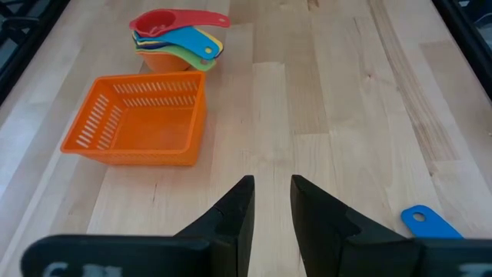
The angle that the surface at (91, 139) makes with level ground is 81°.
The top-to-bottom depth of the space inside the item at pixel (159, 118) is 6 cm.
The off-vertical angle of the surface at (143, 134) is 90°.
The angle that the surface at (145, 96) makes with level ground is 80°.
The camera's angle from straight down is 32°.
